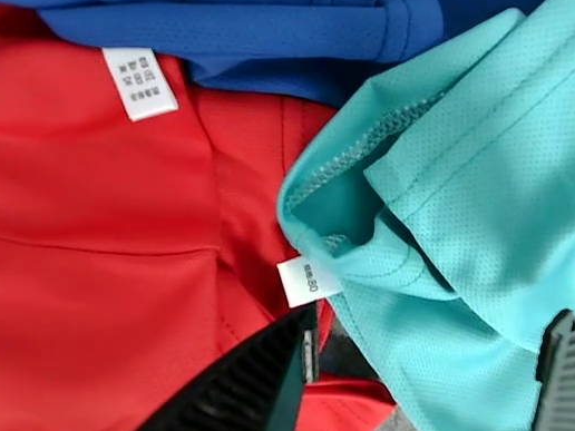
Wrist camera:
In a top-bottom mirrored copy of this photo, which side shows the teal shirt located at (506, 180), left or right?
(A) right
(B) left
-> (A) right
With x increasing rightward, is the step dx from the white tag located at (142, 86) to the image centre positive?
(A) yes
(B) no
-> (A) yes
